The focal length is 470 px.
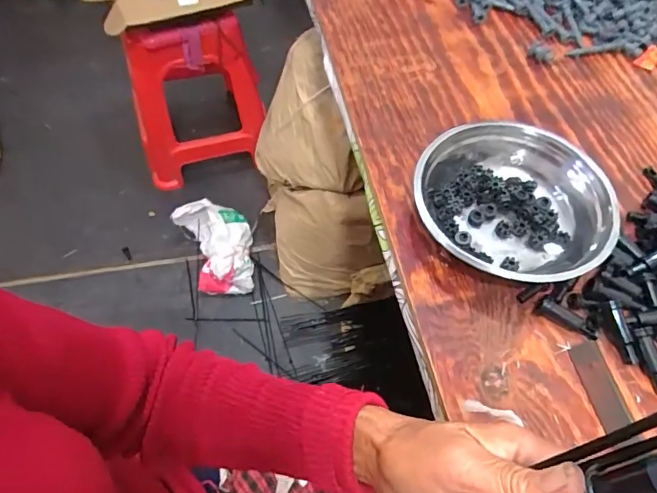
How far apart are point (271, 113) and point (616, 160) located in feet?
2.577

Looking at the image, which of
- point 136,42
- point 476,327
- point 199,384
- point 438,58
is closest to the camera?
point 199,384

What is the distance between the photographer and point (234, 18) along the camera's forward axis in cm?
118.3

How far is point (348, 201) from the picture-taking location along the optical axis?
1020 mm

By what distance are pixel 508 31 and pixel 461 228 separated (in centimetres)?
45.1

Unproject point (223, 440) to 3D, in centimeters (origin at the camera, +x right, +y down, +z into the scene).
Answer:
(-7.1, 13.2, 32.4)

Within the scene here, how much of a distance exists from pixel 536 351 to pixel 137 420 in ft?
1.245

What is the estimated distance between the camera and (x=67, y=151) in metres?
1.872

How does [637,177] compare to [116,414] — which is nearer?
[116,414]

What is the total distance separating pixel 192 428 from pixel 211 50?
43.72 inches

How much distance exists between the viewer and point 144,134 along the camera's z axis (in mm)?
1429

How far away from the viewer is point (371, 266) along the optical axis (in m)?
1.158

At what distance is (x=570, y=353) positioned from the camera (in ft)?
1.569

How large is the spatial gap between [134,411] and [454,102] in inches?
22.86

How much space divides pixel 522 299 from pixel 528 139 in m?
0.195

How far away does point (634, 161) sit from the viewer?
2.062ft

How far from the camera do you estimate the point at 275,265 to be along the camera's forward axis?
1361 mm

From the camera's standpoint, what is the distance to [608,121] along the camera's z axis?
66.7cm

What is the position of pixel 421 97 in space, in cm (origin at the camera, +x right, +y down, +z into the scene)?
(14.3, -22.7, 70.9)

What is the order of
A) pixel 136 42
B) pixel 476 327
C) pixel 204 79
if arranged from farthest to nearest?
pixel 204 79
pixel 136 42
pixel 476 327

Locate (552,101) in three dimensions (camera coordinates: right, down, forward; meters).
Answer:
(0.345, -0.222, 0.703)

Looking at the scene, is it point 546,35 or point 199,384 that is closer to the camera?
point 199,384

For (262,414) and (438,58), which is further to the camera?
(438,58)
